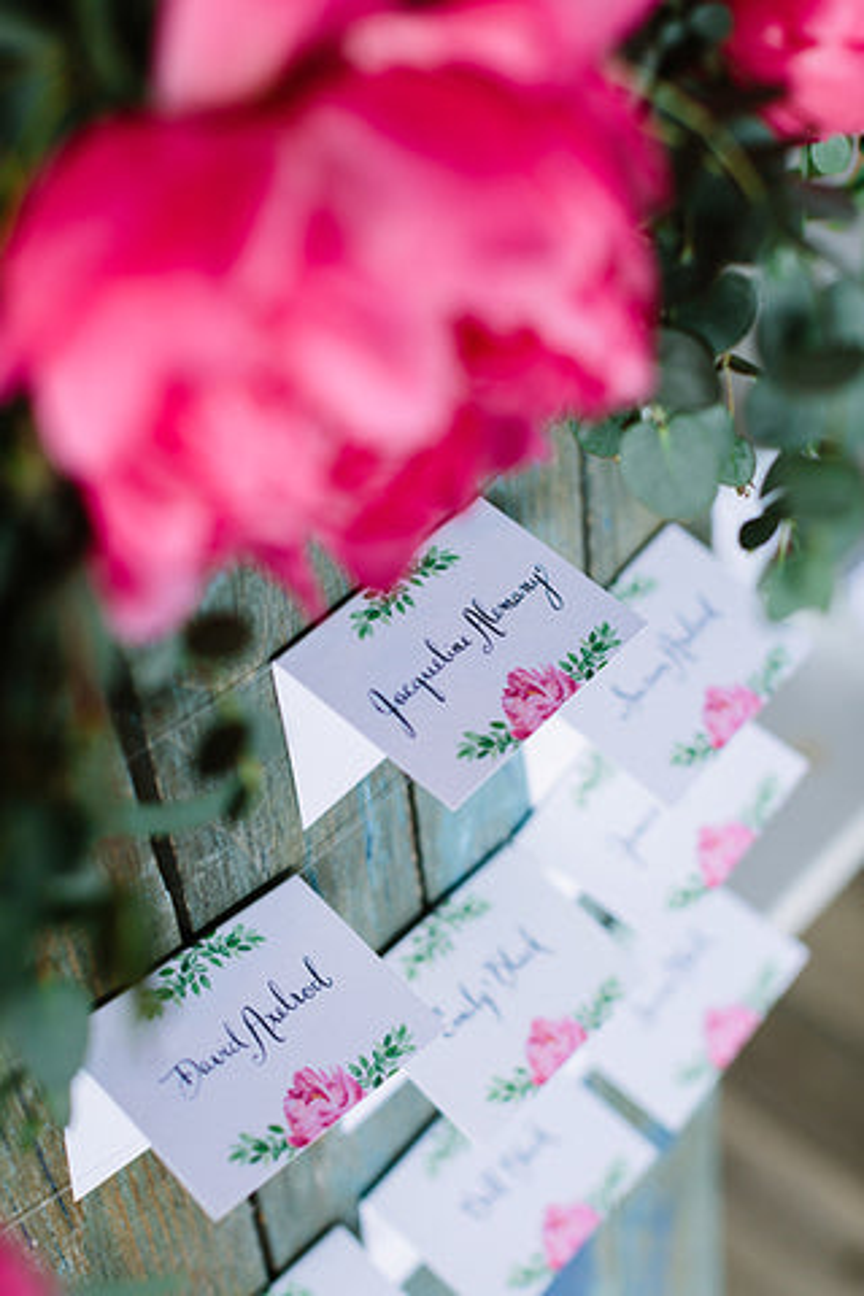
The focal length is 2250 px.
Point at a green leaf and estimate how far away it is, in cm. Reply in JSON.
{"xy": [676, 463], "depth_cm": 48.9}
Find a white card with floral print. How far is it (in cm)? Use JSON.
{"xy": [463, 652], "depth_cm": 57.9}
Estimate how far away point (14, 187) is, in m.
0.380
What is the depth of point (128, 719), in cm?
53.3
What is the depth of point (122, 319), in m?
0.349
